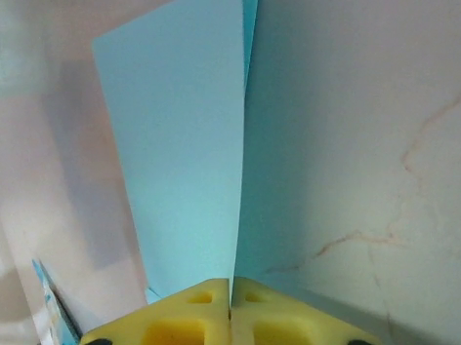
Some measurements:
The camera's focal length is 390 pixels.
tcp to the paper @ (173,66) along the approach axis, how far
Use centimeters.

Something like 4.7 centimeters.

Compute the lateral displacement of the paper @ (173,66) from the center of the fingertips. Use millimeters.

17 millimeters left, approximately.

